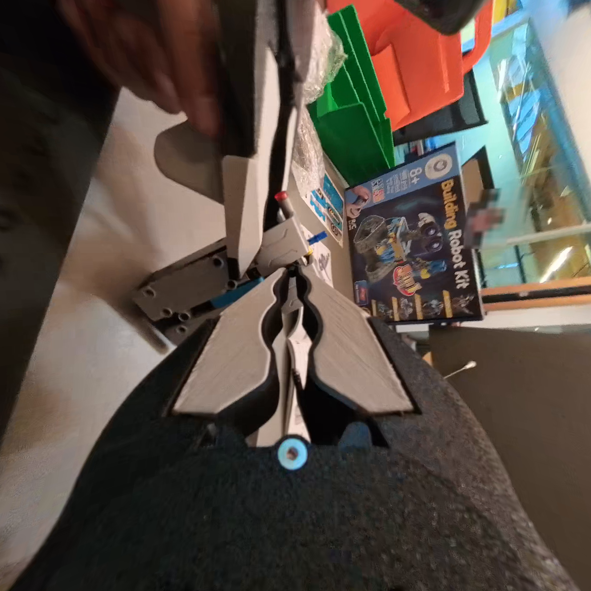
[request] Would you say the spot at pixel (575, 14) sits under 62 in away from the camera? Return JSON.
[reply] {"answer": false}
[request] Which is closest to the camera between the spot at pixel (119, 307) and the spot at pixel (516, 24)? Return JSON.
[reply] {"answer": "spot at pixel (119, 307)"}
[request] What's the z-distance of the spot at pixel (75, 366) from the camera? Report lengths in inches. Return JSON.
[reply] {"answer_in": 5.5}
